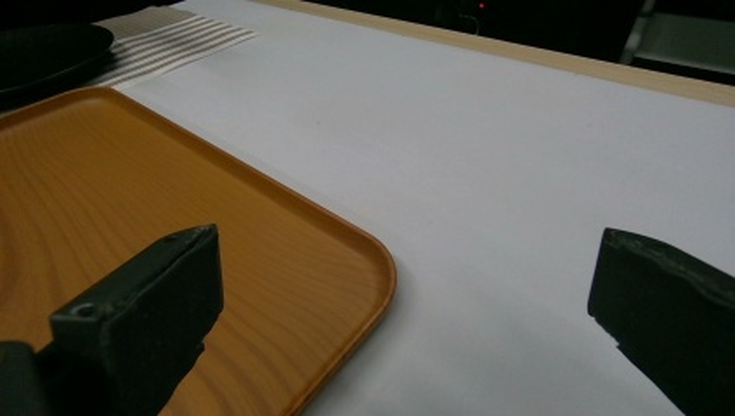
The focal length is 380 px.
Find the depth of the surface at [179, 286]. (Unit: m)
Close to 0.07 m.
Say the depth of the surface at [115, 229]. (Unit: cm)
23 cm, roughly.
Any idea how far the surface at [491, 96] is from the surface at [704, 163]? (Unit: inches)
It comes to 6 in.
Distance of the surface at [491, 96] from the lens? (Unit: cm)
The surface at [491, 96] sits about 33 cm away.
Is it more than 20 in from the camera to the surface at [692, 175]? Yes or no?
no
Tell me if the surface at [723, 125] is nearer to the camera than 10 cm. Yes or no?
no
